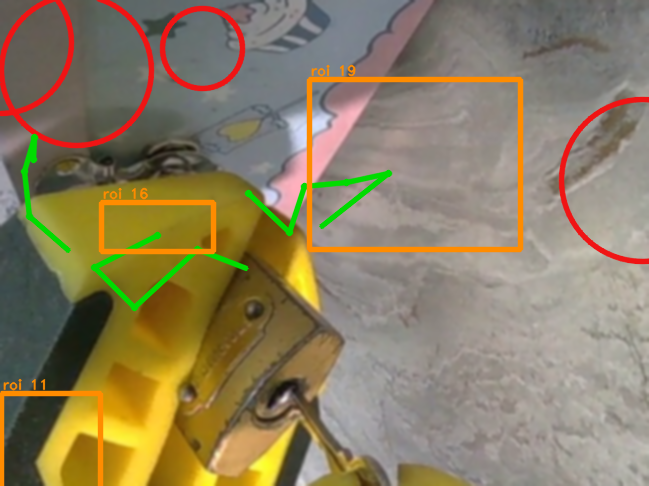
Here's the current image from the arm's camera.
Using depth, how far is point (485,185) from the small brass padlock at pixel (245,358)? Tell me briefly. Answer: Approximately 56 millimeters.
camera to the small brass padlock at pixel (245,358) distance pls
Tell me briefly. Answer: Around 108 millimeters.
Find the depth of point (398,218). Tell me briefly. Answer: 165 millimeters from the camera.
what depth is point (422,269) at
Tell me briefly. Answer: 160 millimeters from the camera.
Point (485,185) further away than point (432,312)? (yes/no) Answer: no
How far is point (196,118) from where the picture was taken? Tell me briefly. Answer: 131 millimeters from the camera.
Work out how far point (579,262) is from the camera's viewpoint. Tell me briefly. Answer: Roughly 108 millimeters from the viewpoint.
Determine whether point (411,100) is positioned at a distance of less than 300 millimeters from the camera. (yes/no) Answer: yes
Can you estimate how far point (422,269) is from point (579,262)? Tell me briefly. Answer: Straight line: 55 millimeters.
